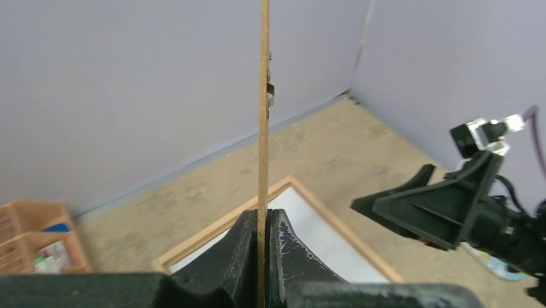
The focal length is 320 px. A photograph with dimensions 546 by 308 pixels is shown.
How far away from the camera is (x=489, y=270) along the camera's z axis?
0.607 metres

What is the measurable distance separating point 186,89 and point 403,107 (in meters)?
0.560

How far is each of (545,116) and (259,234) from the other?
71.0cm

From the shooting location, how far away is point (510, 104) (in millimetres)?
628

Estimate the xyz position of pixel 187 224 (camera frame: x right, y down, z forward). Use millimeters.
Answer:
(-172, 144, 655)

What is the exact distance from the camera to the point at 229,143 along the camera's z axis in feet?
2.683

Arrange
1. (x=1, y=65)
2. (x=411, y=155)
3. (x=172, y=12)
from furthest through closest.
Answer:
(x=411, y=155), (x=172, y=12), (x=1, y=65)

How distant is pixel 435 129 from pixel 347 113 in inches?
9.22

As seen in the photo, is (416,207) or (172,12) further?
(172,12)

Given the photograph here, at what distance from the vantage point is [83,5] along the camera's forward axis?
18.22 inches

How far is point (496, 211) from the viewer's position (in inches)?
12.66

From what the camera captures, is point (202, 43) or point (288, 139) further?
point (288, 139)

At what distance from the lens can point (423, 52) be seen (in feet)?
2.448

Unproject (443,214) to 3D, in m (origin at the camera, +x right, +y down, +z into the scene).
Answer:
(0.161, 0.057, 0.299)

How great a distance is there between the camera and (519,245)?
32.0cm

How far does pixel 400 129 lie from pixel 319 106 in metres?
0.235

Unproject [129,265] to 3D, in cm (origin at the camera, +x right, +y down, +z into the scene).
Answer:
(-26.4, 20.6, 59.4)

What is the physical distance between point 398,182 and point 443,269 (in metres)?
0.216

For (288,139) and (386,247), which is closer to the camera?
(386,247)

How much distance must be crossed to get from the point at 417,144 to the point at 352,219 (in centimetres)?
33.7

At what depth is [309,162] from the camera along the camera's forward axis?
0.782m

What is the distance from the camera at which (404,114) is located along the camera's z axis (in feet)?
2.830

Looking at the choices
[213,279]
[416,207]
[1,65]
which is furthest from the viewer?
[1,65]
